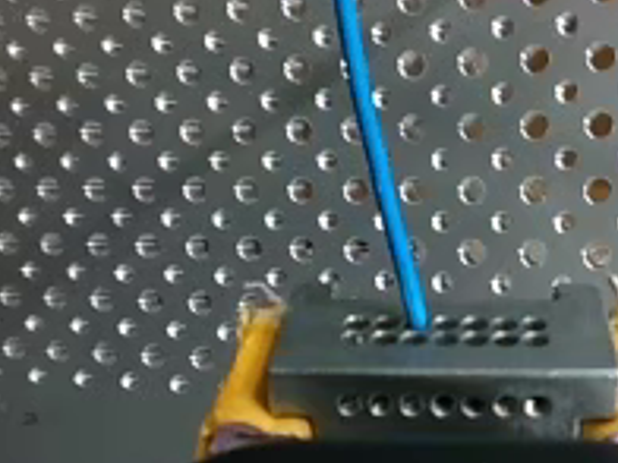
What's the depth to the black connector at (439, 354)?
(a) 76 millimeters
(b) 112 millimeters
b
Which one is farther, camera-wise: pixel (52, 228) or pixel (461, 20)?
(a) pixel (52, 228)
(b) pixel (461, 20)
a
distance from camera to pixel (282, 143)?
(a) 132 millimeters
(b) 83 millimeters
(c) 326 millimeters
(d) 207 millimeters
c
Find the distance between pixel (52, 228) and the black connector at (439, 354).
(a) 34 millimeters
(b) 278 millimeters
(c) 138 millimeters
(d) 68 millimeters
b
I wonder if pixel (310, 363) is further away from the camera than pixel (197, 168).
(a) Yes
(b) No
b
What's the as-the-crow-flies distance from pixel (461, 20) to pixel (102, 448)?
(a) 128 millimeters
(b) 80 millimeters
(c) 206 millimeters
c
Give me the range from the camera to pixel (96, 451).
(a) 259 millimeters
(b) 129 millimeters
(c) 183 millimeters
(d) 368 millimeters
d
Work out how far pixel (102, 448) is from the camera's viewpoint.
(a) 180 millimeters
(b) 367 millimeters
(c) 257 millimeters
b
